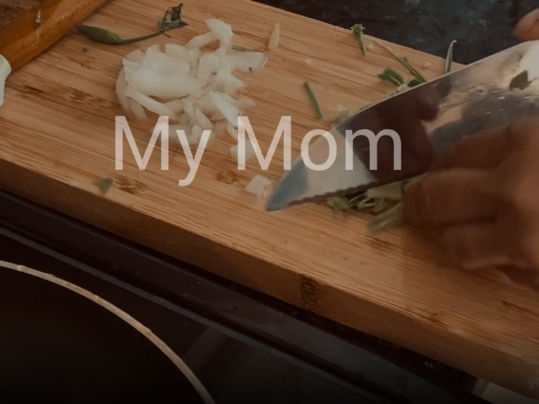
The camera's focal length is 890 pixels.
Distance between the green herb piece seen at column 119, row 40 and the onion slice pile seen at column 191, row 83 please 2.3 inches
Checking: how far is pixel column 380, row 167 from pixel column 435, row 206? 1.7 inches
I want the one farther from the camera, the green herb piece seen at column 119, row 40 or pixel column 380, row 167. The green herb piece seen at column 119, row 40
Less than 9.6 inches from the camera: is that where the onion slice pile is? Nope
